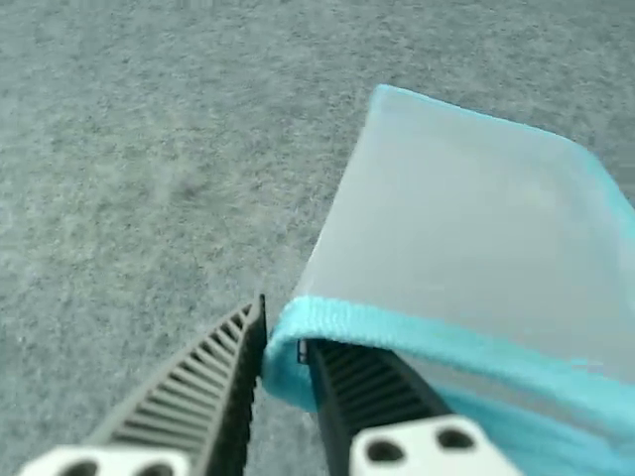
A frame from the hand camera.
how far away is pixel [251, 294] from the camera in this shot roughly 218 millimeters
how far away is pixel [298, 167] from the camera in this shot roughly 259 millimeters
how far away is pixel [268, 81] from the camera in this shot roughly 296 millimeters
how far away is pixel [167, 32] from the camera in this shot roughly 322 millimeters
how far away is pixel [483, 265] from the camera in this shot roughly 205 millimeters
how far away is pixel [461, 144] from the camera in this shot roughly 248 millimeters
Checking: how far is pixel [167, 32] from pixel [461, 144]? roughly 223 millimeters
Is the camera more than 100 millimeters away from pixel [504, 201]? yes
